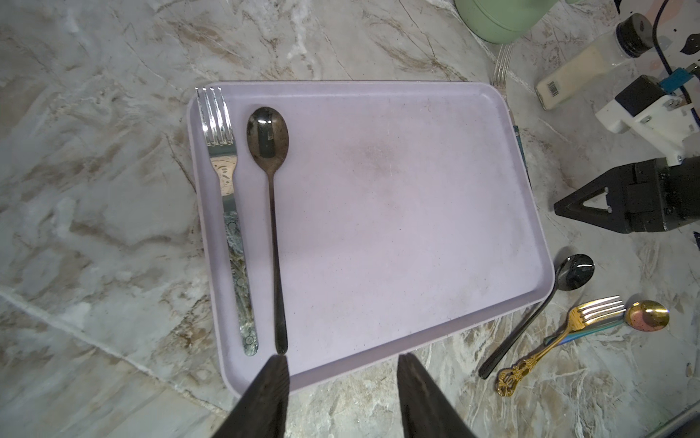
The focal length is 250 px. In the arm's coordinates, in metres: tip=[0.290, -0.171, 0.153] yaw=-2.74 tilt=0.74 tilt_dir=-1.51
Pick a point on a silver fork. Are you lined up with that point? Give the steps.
Silver fork: pixel (220, 140)
Spot straight below the gripper: (304, 317)
Error right in the picture ≈ -0.081 m
Error up in the picture ≈ 0.147 m
Picture right, in the arm's axes = (cos(yaw), sin(yaw)) = (cos(-2.74), sin(-2.74)) = (-0.920, -0.391)
Picture up, in the arm's axes = (-sin(yaw), cos(yaw)) = (0.391, -0.920)
Move = error right × picture right + error up × picture up = -0.081 × (-0.920, -0.391) + 0.147 × (0.391, -0.920) = (0.132, -0.104) m
Target = tip + move = (0.290, -0.171) + (0.132, -0.104) = (0.422, -0.275) m
Distance to move = √(0.132² + (-0.104)²) = 0.168 m
Lined up (within 0.02 m)? 0.168 ≥ 0.02, so no
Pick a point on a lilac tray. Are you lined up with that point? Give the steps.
Lilac tray: pixel (414, 254)
Spot straight below the gripper: (304, 317)
Error right in the picture ≈ 0.115 m
Error up in the picture ≈ 0.054 m
Picture right, in the arm's axes = (cos(yaw), sin(yaw)) = (cos(-2.74), sin(-2.74)) = (-0.920, -0.391)
Picture up, in the arm's axes = (-sin(yaw), cos(yaw)) = (0.391, -0.920)
Move = error right × picture right + error up × picture up = 0.115 × (-0.920, -0.391) + 0.054 × (0.391, -0.920) = (-0.085, -0.095) m
Target = tip + move = (0.290, -0.171) + (-0.085, -0.095) = (0.205, -0.266) m
Distance to move = √((-0.085)² + (-0.095)²) = 0.127 m
Lined up (within 0.02 m)? 0.127 ≥ 0.02, so no
